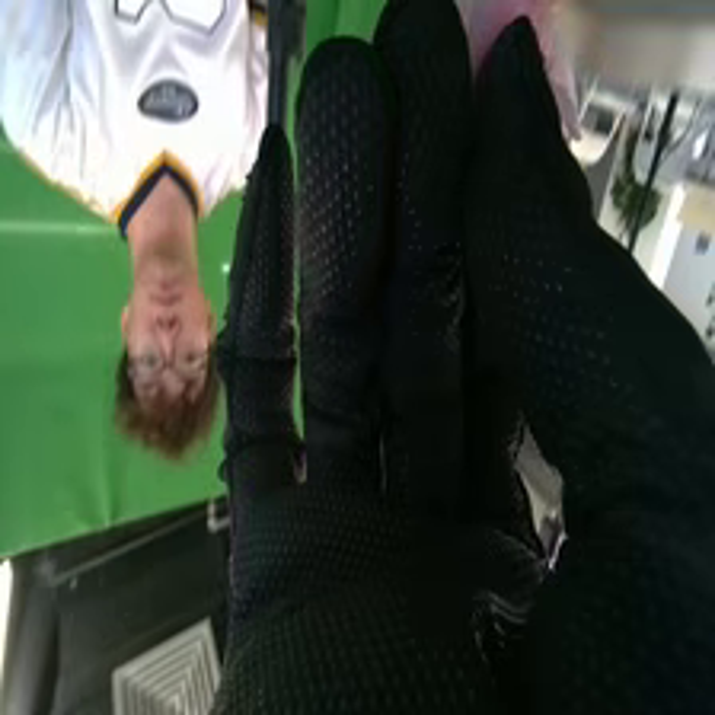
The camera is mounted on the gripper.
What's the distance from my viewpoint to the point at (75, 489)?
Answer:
roughly 1013 millimetres
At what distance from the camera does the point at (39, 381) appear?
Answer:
roughly 918 millimetres
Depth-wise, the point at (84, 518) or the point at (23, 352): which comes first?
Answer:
the point at (23, 352)
